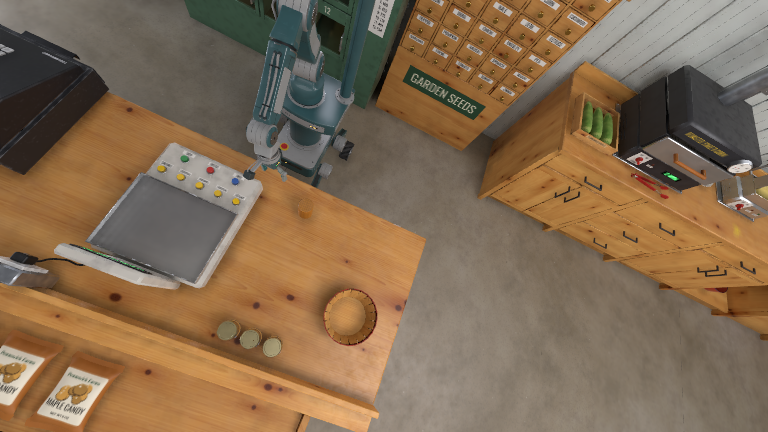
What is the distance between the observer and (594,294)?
249.9cm

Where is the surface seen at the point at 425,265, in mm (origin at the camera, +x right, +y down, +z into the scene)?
(305, 363, 2140)

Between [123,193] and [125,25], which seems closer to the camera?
[123,193]

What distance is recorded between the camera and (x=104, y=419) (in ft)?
2.752

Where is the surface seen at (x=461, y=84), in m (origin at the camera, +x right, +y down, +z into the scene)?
(0.519, -0.881, 1.951)

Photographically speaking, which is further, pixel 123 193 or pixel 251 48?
pixel 251 48

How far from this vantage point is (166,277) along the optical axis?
2.926 ft

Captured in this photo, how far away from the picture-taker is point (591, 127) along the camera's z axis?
5.518 ft

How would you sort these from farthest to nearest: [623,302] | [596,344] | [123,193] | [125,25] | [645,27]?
[623,302] → [596,344] → [125,25] → [645,27] → [123,193]

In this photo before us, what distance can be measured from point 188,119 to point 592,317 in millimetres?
3429

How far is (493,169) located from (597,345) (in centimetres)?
165.3

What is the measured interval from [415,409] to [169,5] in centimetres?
332.9

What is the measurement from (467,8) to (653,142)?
4.061 ft

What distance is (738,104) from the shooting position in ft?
5.265

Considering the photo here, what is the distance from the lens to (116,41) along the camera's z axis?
1980 millimetres

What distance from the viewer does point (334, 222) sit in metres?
1.155

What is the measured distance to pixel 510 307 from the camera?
7.338 feet

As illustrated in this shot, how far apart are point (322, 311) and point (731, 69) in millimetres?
2509

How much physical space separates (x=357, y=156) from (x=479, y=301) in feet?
4.697

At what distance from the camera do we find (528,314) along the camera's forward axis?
7.424 feet

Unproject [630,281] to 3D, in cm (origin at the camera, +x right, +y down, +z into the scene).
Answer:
(224.8, 59.7, 265.8)

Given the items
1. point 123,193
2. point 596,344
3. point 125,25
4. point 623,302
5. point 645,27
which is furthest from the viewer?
point 623,302

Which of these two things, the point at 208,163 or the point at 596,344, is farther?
the point at 596,344
